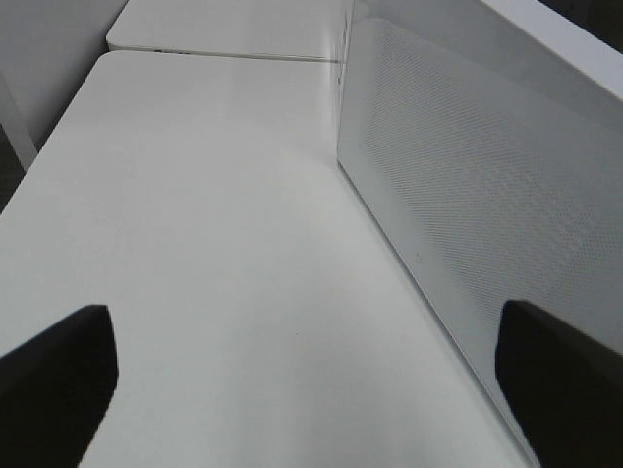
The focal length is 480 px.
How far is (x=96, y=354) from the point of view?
0.11 m

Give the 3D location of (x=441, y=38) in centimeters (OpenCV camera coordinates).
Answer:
(8.1, -12.1, 29.9)

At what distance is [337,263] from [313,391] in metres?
0.12

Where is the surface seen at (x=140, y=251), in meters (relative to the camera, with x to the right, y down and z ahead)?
(-0.153, 0.015, 0.436)

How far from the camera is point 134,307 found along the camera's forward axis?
39.6 centimetres

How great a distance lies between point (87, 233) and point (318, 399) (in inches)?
10.27

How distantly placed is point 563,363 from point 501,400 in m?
0.27

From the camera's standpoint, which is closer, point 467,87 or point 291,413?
point 467,87

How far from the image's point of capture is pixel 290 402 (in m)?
0.35

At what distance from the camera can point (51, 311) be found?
0.39 metres

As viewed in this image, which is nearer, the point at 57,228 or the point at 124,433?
the point at 124,433

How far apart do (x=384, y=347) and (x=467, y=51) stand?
21.9 cm

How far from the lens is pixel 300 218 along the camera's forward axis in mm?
466

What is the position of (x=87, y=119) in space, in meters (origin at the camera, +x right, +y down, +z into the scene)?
(-0.261, -0.134, 0.565)

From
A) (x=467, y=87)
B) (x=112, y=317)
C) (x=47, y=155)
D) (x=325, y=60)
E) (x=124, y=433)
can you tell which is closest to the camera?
(x=467, y=87)

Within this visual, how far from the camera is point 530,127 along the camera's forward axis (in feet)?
0.81

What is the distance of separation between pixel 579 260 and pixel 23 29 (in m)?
0.59

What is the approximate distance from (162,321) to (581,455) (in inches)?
13.42

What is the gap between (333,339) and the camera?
381mm

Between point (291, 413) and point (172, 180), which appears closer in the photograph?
point (291, 413)

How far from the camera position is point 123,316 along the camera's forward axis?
0.39m

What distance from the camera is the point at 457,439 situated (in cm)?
33.4

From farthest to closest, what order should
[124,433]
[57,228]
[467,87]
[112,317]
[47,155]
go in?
1. [47,155]
2. [57,228]
3. [112,317]
4. [124,433]
5. [467,87]
